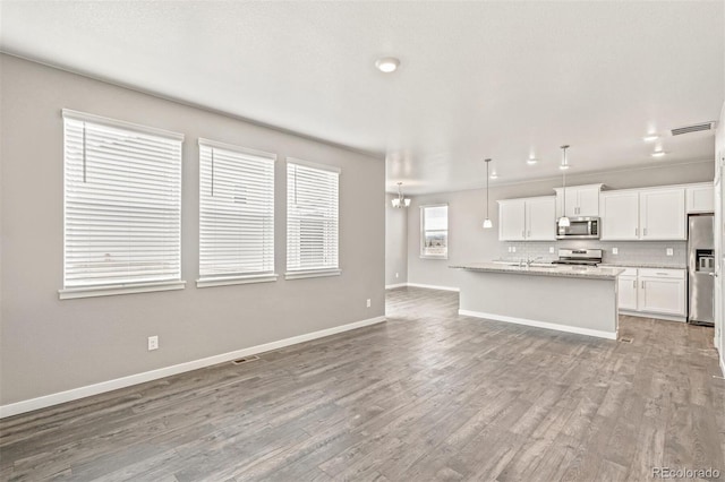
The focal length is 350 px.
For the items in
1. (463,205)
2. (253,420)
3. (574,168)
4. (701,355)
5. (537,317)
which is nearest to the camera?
(253,420)

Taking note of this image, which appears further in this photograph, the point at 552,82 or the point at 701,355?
the point at 701,355

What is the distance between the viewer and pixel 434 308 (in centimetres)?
700

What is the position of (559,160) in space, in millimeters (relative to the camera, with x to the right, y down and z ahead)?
(3305, -1362, 5953)

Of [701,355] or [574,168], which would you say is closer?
[701,355]

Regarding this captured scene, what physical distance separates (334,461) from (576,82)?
138 inches

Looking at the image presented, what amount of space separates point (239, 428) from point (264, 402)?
41 cm

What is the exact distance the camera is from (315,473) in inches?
80.0

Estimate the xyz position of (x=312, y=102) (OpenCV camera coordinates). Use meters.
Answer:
(-0.51, -1.39, 3.55)

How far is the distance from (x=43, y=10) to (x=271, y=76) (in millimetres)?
1443

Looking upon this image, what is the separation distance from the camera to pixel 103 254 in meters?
3.08

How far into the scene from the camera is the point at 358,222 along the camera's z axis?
5438 millimetres

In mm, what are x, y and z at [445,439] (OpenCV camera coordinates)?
(561, 1339, 2385)

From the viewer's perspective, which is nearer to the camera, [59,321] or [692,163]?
[59,321]

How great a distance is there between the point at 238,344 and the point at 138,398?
3.77 ft

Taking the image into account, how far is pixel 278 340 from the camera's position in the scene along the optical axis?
14.4 feet

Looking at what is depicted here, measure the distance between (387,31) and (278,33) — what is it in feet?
2.42

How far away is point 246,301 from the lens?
4.09 metres

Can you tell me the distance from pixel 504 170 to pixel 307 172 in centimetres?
407

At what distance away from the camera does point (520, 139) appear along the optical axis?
15.8 ft

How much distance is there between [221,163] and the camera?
3.87 metres

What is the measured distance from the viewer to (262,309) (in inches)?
167

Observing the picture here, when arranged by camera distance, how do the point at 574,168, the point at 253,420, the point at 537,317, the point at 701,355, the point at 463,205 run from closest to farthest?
the point at 253,420 → the point at 701,355 → the point at 537,317 → the point at 574,168 → the point at 463,205
